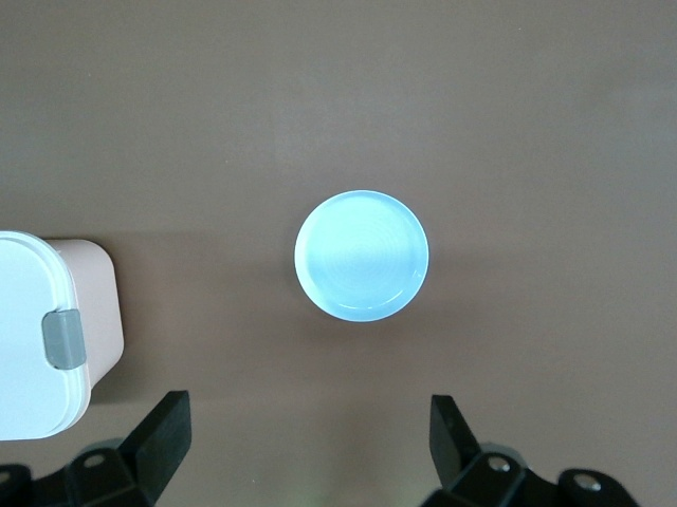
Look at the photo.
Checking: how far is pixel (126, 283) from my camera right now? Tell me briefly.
It's 59.1cm away.

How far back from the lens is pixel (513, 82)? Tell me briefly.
Depth: 54.3cm.

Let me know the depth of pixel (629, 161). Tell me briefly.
Close to 56.0cm.

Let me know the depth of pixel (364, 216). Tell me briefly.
I'd estimate 56.9cm.

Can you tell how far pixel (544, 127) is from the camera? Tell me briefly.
Depth: 55.3cm.

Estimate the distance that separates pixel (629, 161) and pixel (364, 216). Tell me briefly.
My estimate is 37.5cm.

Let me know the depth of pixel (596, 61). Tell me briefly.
Maybe 53.8cm.

